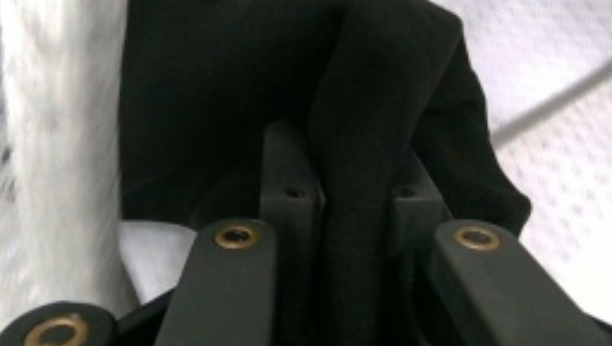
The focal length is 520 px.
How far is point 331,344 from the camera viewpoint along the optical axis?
77mm

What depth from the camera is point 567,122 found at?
0.566 ft

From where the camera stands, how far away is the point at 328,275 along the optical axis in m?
0.080

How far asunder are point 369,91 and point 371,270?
3.1cm

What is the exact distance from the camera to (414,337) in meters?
0.079

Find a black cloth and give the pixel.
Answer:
[266, 17]

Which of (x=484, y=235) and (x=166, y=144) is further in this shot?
(x=166, y=144)

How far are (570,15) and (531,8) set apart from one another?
13 mm

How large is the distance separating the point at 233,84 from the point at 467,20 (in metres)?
0.115

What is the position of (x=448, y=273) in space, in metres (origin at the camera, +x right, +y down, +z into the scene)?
(0.019, 0.013, 0.070)

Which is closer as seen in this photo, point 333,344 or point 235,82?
point 333,344

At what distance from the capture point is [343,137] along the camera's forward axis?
89mm

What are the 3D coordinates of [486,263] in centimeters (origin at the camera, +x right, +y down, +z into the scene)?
(2.4, 1.2, 7.0)

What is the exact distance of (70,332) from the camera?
61mm

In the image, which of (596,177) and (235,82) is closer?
(235,82)

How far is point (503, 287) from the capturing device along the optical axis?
0.065 meters

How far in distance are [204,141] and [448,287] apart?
0.071 meters

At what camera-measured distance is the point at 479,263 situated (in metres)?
0.069
